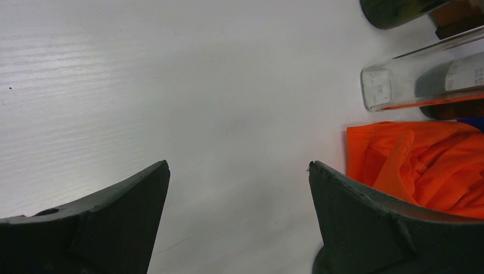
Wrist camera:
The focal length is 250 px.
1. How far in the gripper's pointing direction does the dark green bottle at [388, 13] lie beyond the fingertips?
Approx. 0.196 m
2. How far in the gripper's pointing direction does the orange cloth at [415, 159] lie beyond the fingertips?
Approx. 0.084 m
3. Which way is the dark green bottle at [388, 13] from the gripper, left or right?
Right
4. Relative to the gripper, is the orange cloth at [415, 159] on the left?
No
